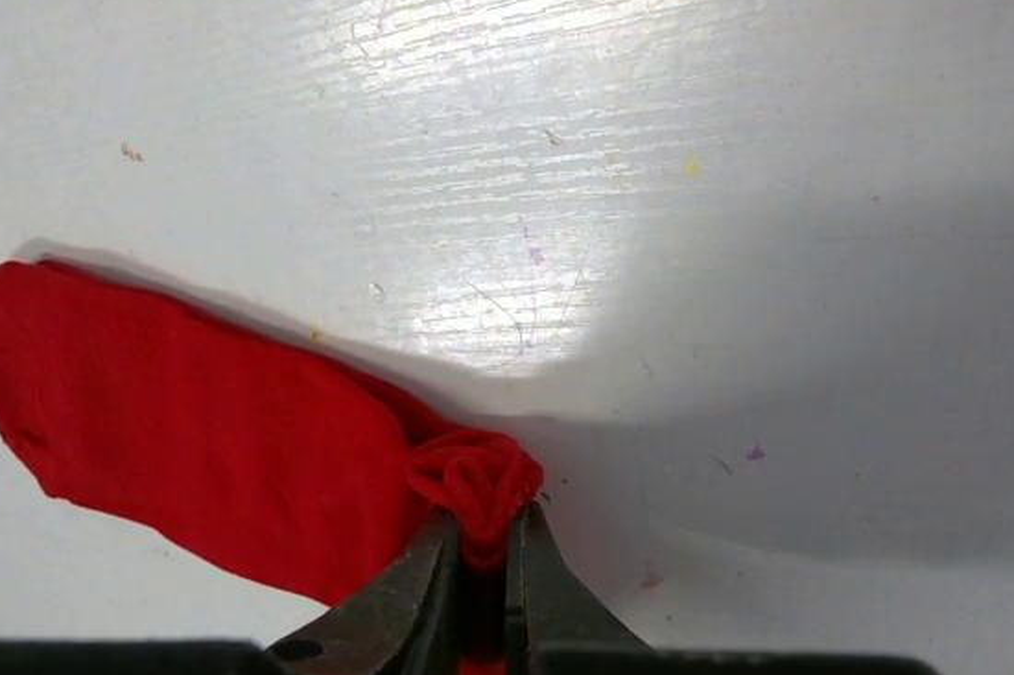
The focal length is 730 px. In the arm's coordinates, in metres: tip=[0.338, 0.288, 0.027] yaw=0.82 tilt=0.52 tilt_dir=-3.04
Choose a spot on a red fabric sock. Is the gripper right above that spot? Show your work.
Red fabric sock: at (290, 467)
Going straight down, the gripper lands at: (518, 480)
Offset right in the picture: about -0.059 m
Offset up in the picture: about -0.007 m
Picture right, in the arm's axes = (cos(yaw), sin(yaw)) = (cos(0.82), sin(0.82)) = (0.682, 0.731)
Picture up, in the arm's axes = (-sin(yaw), cos(yaw)) = (-0.731, 0.682)
Move = offset right * picture right + offset up * picture up = -0.059 * (0.682, 0.731) + (-0.007) * (-0.731, 0.682) = (-0.035, -0.048) m
Target = tip + move = (0.338, 0.288) + (-0.035, -0.048) = (0.303, 0.240) m
Length of the move = sqrt((-0.035)^2 + (-0.048)^2) = 0.059 m
Lined up (within 0.02 m)? 0.059 >= 0.02, so no
